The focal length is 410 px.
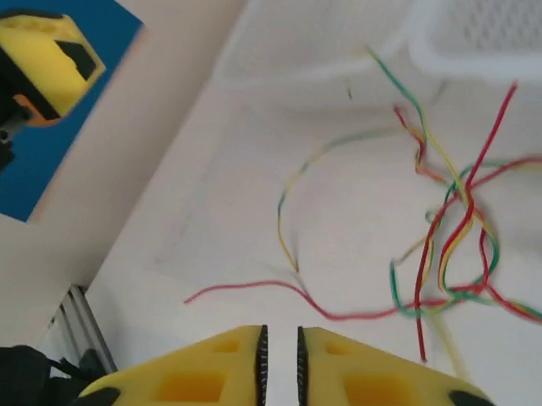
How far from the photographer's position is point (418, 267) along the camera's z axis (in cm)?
30.2

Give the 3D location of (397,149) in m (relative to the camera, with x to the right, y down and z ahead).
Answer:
(0.114, -0.048, 0.365)

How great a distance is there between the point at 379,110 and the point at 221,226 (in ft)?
0.773

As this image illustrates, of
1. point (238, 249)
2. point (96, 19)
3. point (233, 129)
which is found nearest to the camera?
point (238, 249)

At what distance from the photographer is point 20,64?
22.4cm

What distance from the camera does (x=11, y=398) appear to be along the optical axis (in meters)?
0.431

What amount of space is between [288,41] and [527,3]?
271mm

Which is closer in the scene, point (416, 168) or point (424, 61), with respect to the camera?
point (424, 61)

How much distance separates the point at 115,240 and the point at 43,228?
128 millimetres

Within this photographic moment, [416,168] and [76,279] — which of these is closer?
[416,168]

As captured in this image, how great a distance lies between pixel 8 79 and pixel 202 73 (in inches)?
24.34

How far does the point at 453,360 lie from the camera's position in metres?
0.257

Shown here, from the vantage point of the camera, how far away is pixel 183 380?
0.240 ft

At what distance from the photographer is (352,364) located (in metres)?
0.073

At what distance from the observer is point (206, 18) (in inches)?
31.72

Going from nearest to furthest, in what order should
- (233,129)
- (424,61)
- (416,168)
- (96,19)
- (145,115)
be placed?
(424,61), (416,168), (233,129), (96,19), (145,115)

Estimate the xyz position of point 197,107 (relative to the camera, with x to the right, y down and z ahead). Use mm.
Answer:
(-130, -170, 729)

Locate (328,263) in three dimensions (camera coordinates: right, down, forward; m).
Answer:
(0.052, 0.054, 0.365)

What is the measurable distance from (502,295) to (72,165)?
699mm

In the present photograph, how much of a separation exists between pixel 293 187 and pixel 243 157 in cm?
12.5

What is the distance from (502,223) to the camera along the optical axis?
0.272m

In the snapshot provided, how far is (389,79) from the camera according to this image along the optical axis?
313mm

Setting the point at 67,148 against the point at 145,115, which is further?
the point at 145,115
